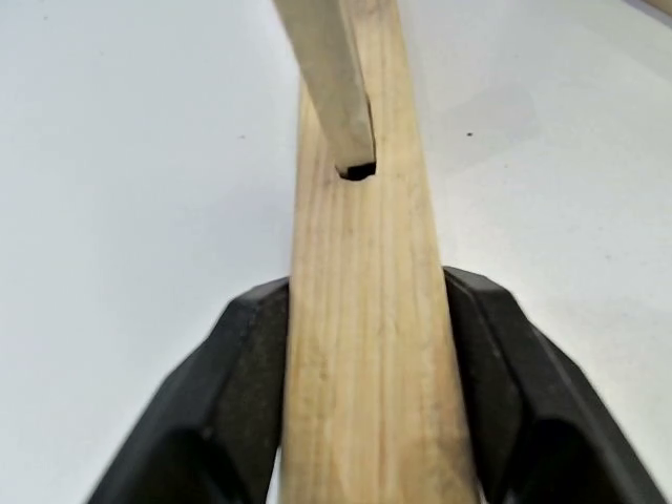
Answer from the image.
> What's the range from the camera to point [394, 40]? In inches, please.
4.4 in
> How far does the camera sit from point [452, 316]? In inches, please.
3.1 in
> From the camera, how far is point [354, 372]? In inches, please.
2.9 in
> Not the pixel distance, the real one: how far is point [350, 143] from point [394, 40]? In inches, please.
2.2 in
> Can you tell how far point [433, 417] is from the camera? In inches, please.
2.7 in
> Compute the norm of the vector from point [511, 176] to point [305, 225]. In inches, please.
3.0 in
